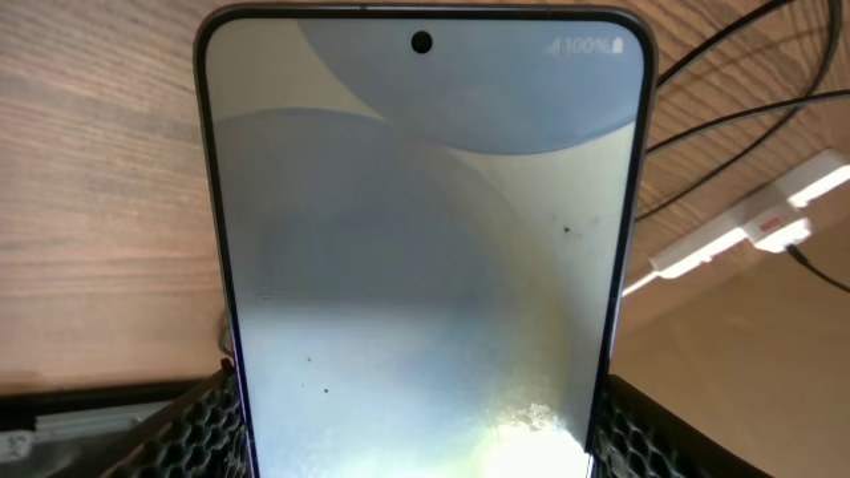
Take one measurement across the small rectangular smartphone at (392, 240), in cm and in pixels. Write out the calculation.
Actual size ≈ 7.4 cm
Edges: (218, 240), (628, 240)
Size in pixels = 628 - 218 = 410 px
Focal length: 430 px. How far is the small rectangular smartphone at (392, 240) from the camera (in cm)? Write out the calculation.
Depth = focal length · actual size / size in pixels = 430 · 7.4 / 410 = 7.8 cm
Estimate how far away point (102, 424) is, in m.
0.355
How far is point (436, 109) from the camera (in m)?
0.070
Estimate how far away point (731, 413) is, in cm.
78.8
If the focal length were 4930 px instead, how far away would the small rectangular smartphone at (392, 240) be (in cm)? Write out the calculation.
Depth = focal length · actual size / size in pixels = 4930 · 7.4 / 410 = 89.0 cm
